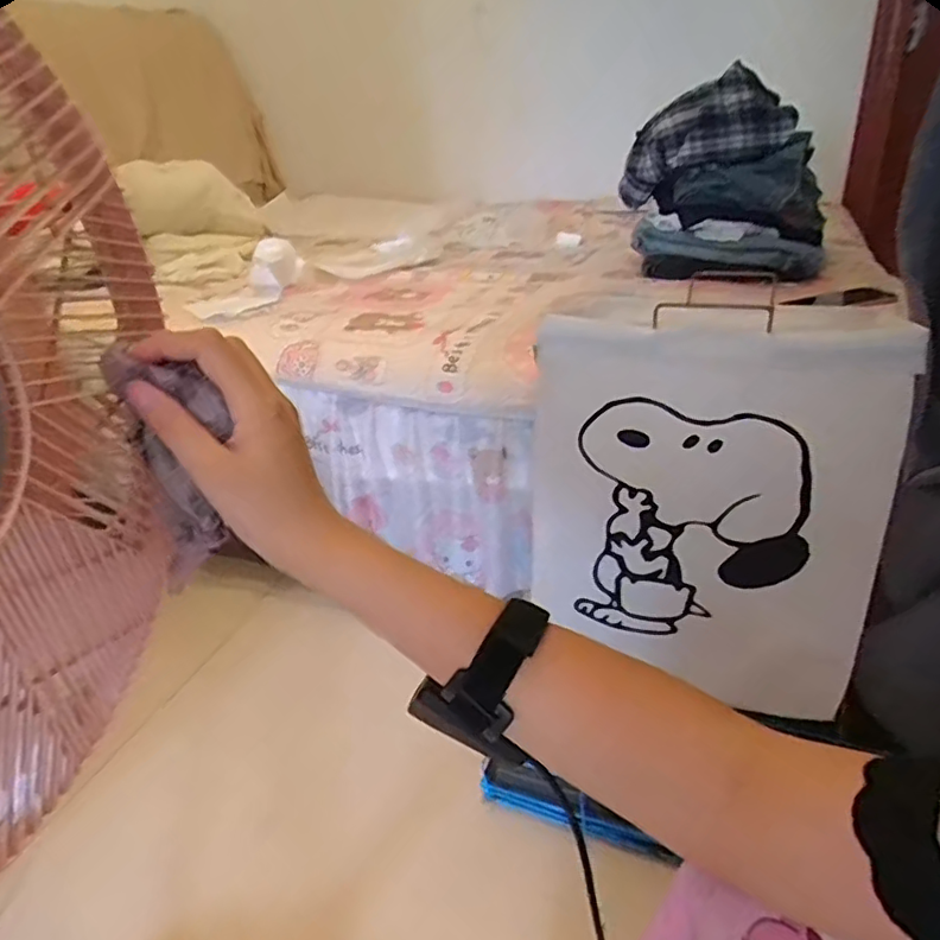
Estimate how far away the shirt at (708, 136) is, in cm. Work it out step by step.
Edge pixels: (618, 194), (778, 95)
Actual size ≈ 31.9 cm
Size in pixels = sqrt((778 - 618)^2 + (194 - 95)^2) = 188 px
Focal length ≈ 660 px
Distance = focal length * actual size / size in pixels = 660 * 31.9 / 188 = 112.0 cm
